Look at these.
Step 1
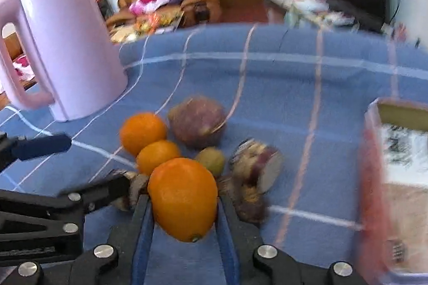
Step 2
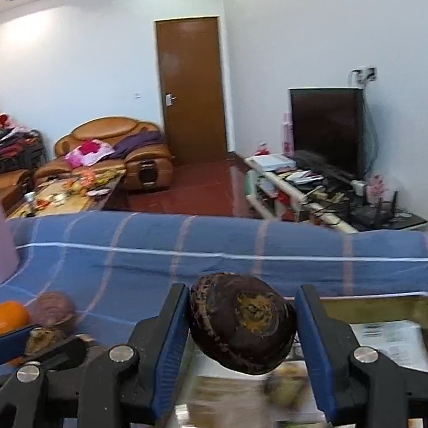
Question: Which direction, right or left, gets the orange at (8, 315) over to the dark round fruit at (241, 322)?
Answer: right

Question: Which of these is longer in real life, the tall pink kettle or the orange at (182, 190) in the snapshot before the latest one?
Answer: tall pink kettle

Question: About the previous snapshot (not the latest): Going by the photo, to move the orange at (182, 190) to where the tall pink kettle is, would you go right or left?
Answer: left

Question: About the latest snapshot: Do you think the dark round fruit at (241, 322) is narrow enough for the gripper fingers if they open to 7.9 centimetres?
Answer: Yes

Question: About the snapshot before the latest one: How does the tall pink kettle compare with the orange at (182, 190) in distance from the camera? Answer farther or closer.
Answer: farther

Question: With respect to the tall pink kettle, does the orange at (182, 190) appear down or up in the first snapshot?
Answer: down

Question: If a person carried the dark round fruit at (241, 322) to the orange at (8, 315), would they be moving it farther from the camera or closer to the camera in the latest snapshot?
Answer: farther

